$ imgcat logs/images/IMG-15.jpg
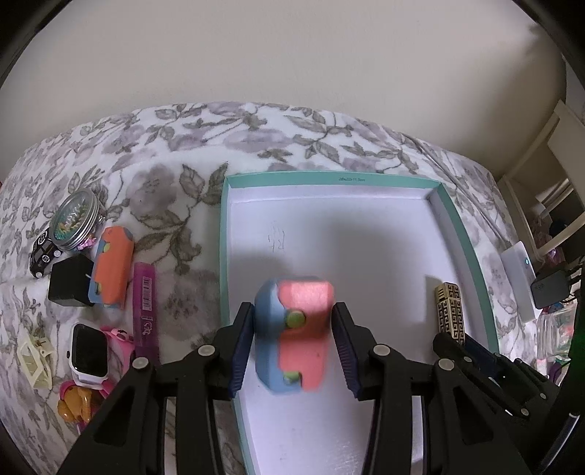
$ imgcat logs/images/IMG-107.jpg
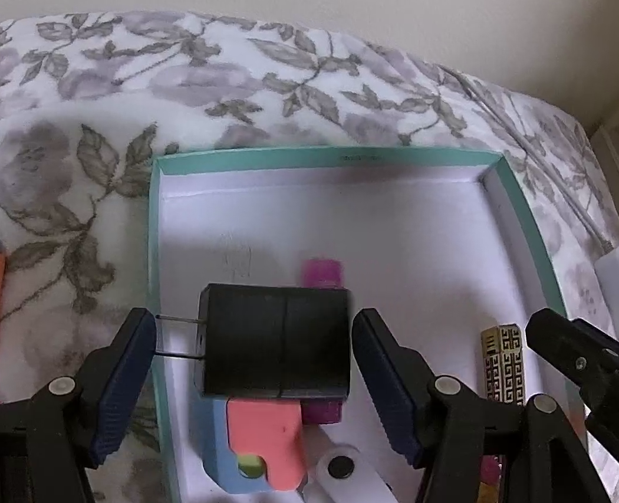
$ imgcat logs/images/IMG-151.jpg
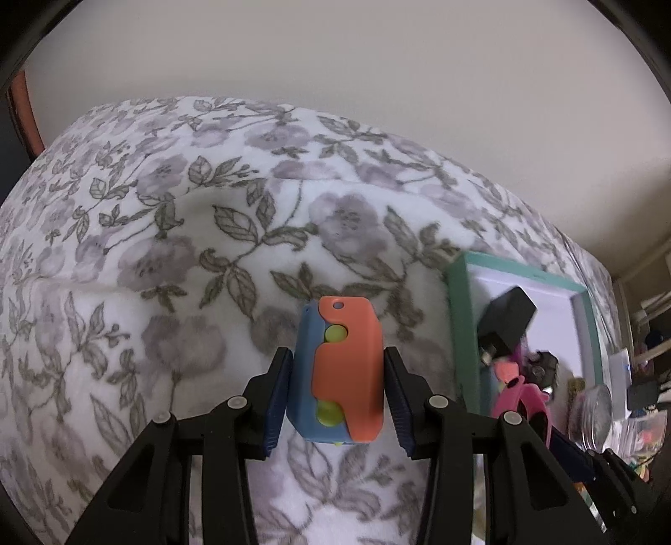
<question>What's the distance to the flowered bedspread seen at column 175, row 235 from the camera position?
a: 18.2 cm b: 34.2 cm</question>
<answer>a</answer>
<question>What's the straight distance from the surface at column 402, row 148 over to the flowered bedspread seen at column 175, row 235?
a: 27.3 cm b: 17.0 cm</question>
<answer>a</answer>
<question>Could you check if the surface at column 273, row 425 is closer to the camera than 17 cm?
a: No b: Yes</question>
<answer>b</answer>
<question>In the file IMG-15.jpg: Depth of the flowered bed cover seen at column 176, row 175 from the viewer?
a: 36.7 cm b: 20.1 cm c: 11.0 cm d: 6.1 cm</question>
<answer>b</answer>
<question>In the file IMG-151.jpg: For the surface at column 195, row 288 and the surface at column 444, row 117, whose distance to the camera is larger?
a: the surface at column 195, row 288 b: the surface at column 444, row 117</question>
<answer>b</answer>
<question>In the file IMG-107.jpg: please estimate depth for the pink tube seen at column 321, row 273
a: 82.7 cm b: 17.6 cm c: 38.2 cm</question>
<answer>b</answer>
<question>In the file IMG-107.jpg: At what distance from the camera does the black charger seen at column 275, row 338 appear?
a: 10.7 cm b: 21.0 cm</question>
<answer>a</answer>
